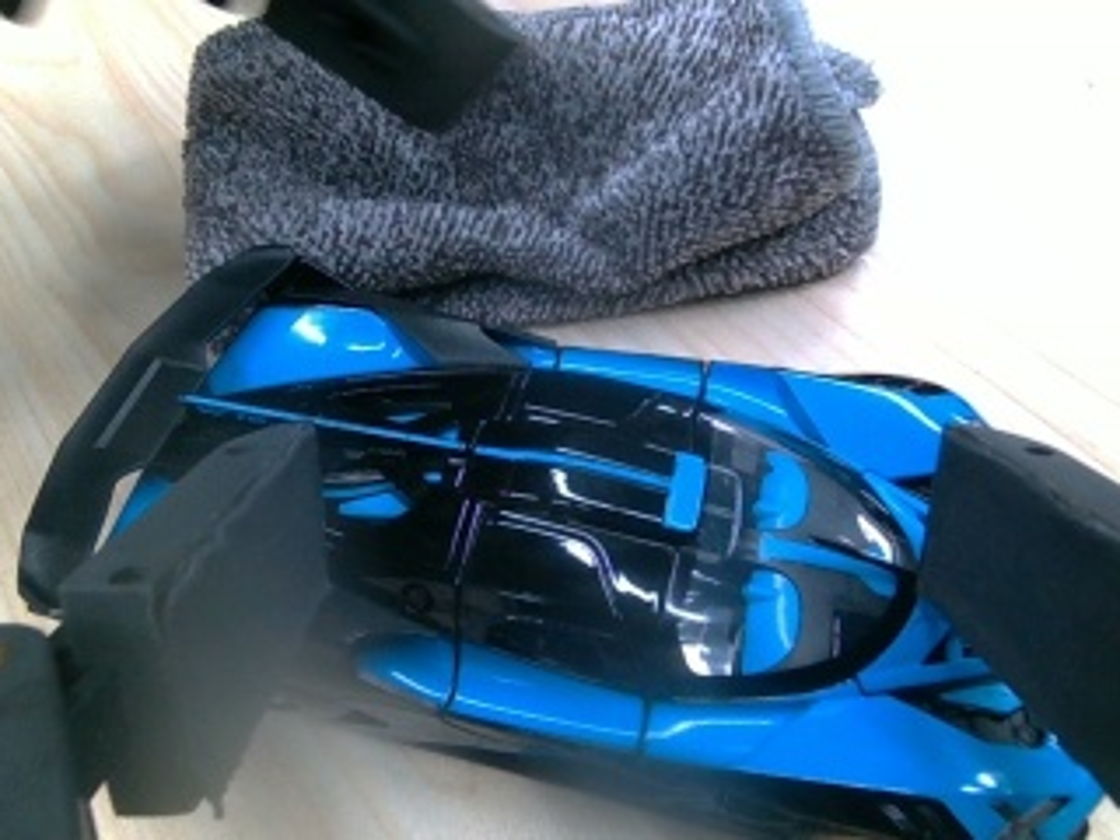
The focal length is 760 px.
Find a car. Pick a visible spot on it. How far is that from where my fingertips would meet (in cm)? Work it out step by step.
Where the fingertips would meet: at (615, 463), depth ≈ 11.2 cm
Car: at (624, 523), depth ≈ 9.7 cm
Ahead = object depth − fingertip depth = 9.7 − 11.2 = -1.5 cm
Right of the fingertips ≈ 0.0 cm
Down from the fingertips ≈ 0.7 cm
Straight-line distance = √(ahead² + right² + down²) = √((-1.5)² + 0.0² + 0.7²) = 1.7 cm
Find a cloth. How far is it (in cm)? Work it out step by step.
Pixel: (645, 180)
Opposite edges: (186, 184), (868, 147)
Apparent size = √((868 − 186)² + (184 − 147)²) = 683 px
Real size ≈ 13.3 cm
Depth = focal length × real size / apparent size = 760 × 13.3 / 683 = 14.8 cm
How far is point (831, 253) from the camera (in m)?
0.159
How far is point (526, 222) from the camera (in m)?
0.151
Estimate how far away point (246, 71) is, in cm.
14.7
